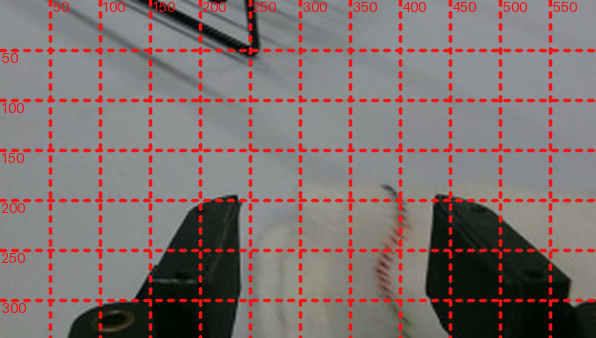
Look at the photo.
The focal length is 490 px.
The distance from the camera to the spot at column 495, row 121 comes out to 7 inches.
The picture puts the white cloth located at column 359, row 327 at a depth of 5 inches.
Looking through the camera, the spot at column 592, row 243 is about 6 inches away.
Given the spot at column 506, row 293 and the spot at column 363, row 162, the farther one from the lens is the spot at column 363, row 162.
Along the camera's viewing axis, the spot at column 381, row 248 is 6 inches out.
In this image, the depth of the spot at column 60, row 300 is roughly 6 inches.
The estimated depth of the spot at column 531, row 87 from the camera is 8 inches.
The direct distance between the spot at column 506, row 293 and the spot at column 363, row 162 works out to 4 inches.
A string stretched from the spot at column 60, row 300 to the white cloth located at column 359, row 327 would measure 3 inches.
